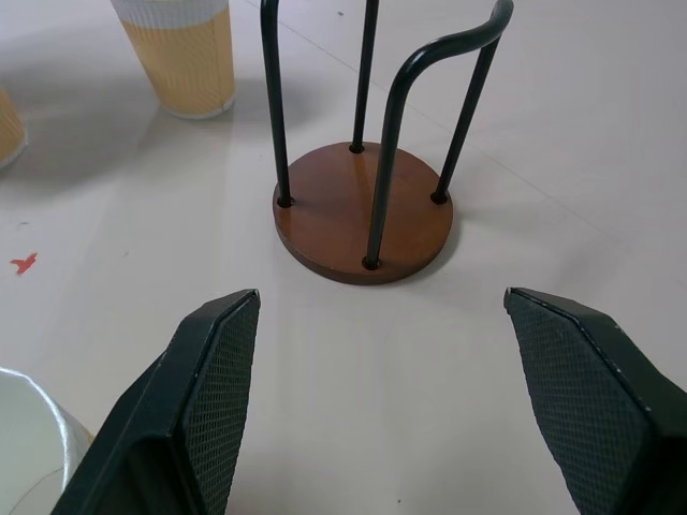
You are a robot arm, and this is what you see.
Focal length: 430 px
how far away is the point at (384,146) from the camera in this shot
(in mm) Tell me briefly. The distance from the camera to the point at (384,146) is 155 mm.
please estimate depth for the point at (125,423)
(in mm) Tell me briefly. From the viewpoint of this photo, the point at (125,423) is 59 mm away.
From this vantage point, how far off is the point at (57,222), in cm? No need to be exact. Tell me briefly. From the viewpoint of this photo, the point at (57,222) is 24 cm away.
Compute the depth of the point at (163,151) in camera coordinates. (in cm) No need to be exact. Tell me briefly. The point at (163,151) has a depth from the camera of 28 cm.
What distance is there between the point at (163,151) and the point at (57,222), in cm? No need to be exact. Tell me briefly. Measured in 3D, the distance from the point at (163,151) to the point at (57,222) is 8 cm.
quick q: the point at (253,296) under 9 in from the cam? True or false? True
